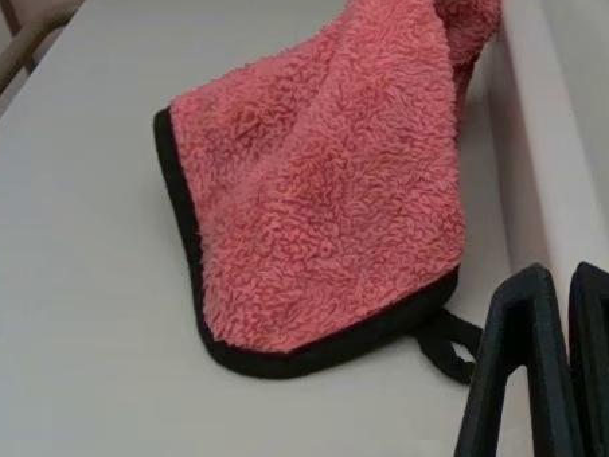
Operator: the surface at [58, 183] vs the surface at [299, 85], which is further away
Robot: surface at [58, 183]
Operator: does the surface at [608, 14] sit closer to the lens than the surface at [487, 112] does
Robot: no
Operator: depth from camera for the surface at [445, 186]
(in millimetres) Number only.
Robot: 263
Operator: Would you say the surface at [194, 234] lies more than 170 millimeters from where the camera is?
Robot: yes
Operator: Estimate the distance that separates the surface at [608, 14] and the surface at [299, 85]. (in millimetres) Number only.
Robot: 241
